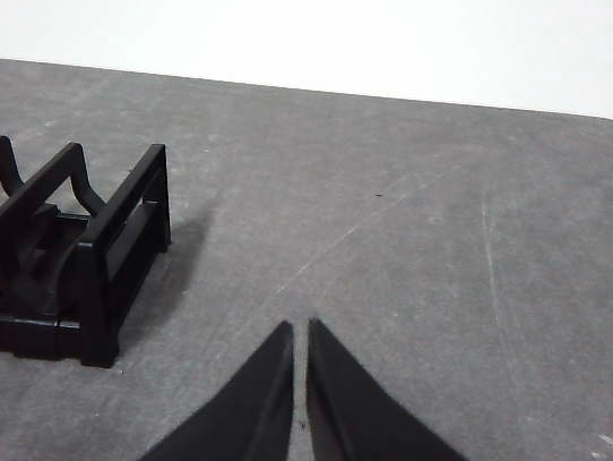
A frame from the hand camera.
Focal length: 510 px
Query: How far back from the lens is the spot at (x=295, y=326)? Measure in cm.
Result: The camera is 31.2 cm from the spot at (x=295, y=326).
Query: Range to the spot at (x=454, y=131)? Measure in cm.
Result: Looks like 61.8 cm.
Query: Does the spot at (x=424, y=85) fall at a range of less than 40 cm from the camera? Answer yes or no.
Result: No.
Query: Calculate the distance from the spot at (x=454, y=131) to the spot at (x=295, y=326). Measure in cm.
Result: Around 40.0 cm.
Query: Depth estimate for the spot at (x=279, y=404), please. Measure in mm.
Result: Around 93 mm.
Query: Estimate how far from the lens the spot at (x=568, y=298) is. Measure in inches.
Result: Looks like 14.2 in.
